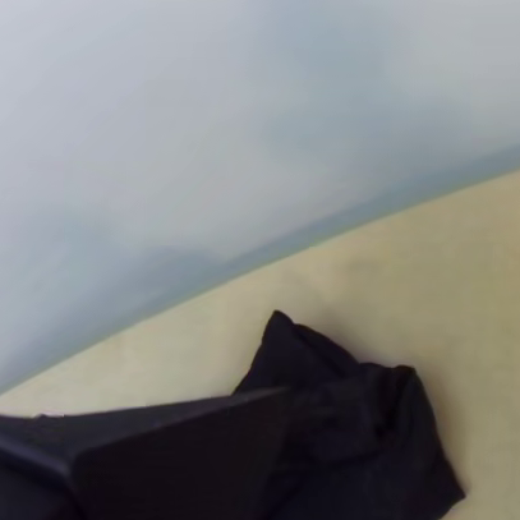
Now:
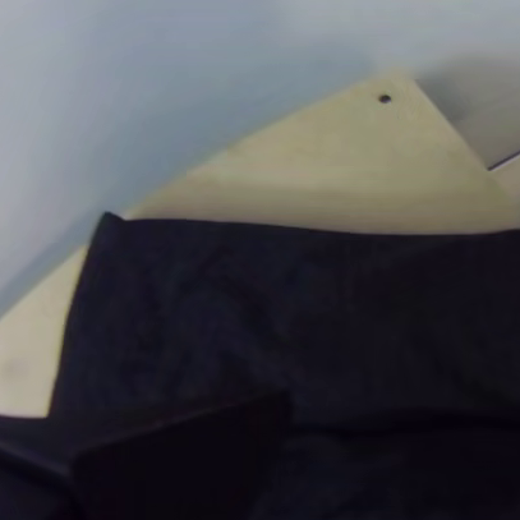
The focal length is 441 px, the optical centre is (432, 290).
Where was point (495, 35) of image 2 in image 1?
out of view
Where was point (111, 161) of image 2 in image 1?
[442, 151]
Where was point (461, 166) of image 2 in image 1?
out of view
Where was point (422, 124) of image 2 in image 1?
out of view
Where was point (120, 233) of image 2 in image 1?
moved
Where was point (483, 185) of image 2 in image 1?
out of view
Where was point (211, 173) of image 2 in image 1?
out of view
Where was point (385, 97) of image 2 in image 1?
out of view
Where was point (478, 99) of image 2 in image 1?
out of view
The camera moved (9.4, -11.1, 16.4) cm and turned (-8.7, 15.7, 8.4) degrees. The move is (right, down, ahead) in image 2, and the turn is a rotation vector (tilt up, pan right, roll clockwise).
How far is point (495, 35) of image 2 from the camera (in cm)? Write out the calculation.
In image 1: out of view, so can't triangulate
Estimated depth ≈ 38.5 cm
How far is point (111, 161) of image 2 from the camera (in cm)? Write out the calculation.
In image 1: (442, 151)
Lens distortion: too large to triangulate
Estimated depth ≈ 24.1 cm
